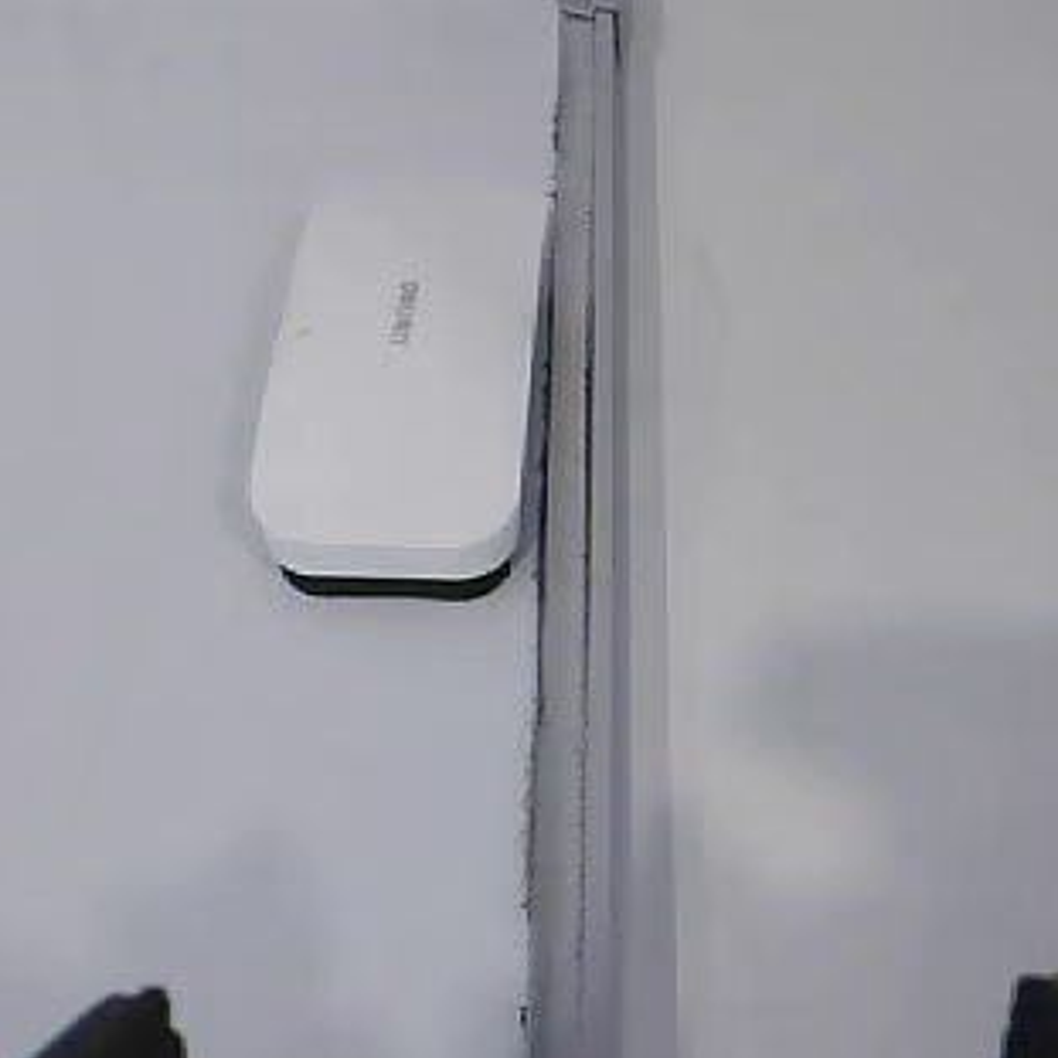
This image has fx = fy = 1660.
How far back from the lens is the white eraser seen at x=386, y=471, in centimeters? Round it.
37
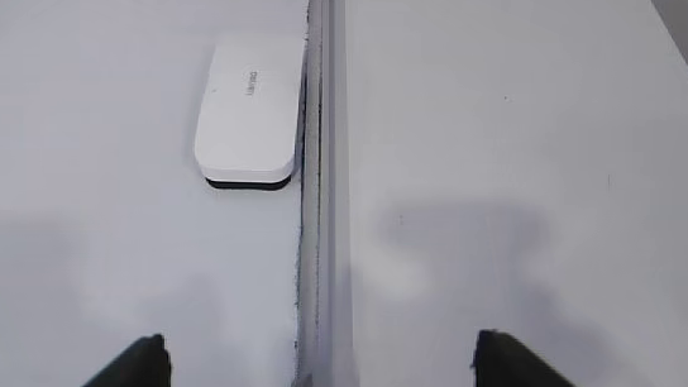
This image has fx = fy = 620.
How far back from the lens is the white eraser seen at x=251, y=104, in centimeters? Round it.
38
